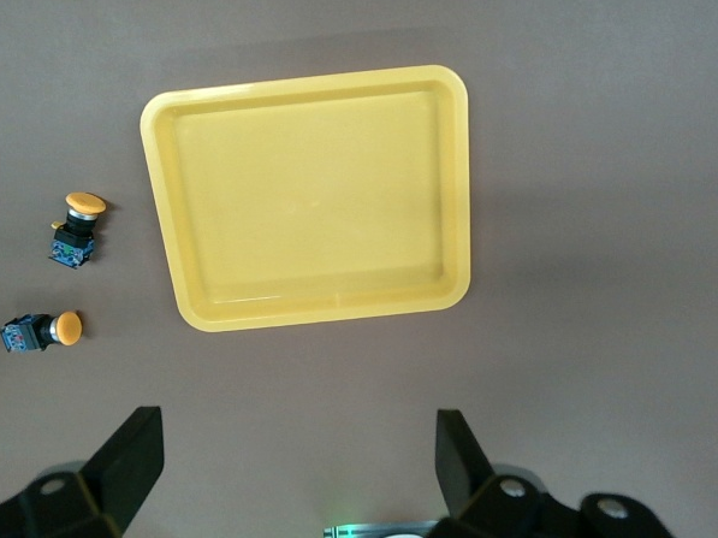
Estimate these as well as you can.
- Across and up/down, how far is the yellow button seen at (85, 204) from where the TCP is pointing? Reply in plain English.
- I'd say 10.0 in to the left and 2.8 in up.
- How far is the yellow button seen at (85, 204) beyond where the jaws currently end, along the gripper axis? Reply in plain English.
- Close to 13.6 in.
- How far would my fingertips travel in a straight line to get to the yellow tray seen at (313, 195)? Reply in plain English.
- About 14.8 in.
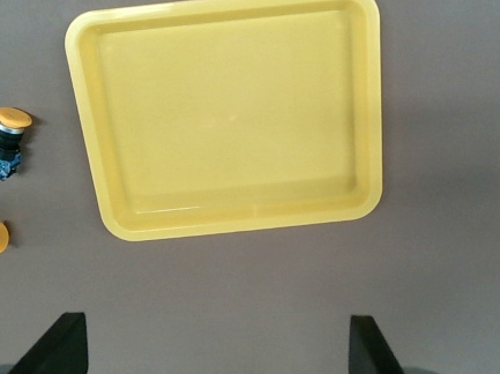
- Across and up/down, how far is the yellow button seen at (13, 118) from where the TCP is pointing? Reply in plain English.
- I'd say 10.0 in to the left and 2.8 in up.
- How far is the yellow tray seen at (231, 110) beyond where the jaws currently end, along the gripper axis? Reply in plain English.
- Close to 14.5 in.
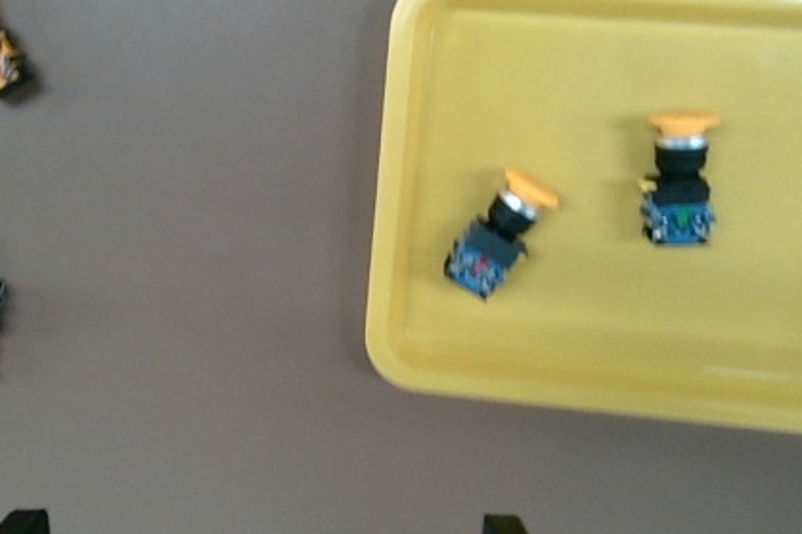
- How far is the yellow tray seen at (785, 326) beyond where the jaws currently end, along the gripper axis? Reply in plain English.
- Close to 12.1 in.
